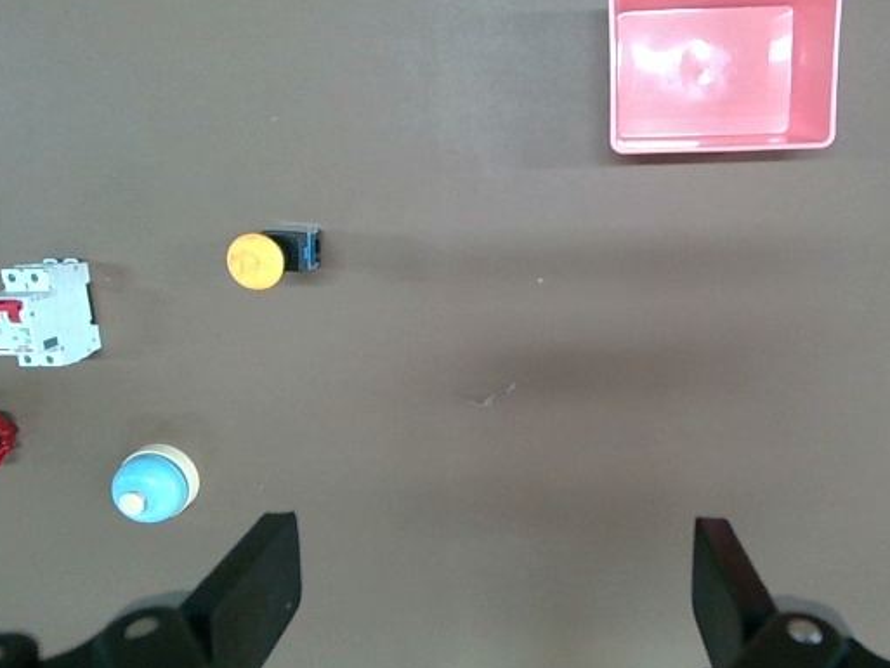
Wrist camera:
To place the pink bin seen at 726,58 at the yellow button, the robot would have to move it horizontally to the left in the image.
Looking at the image, the yellow button is positioned relative to the pink bin seen at 726,58 in this vertical direction: down.
